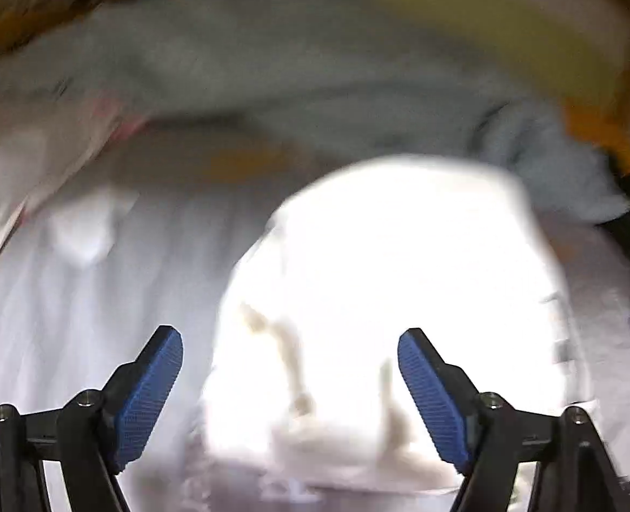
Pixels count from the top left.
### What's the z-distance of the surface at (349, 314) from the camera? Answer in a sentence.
Measured from the camera, the surface at (349, 314) is 6.2 inches away.

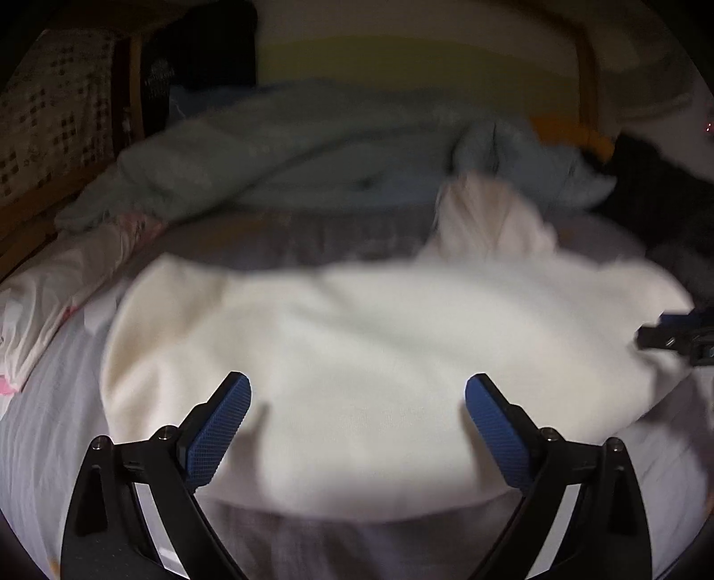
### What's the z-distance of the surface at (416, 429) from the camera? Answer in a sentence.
Measured from the camera, the surface at (416, 429) is 4.6 inches away.

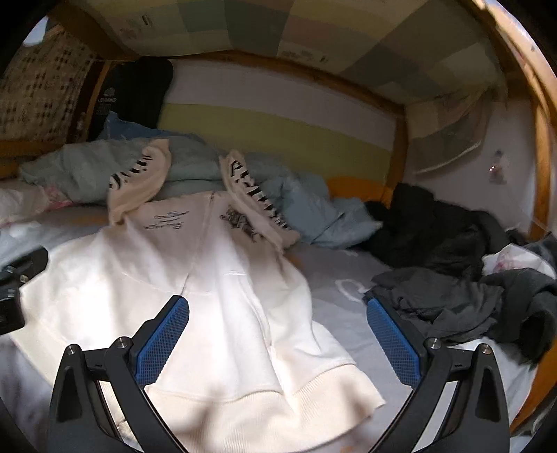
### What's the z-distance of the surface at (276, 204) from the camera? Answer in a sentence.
Measured from the camera, the surface at (276, 204) is 32.1 inches away.

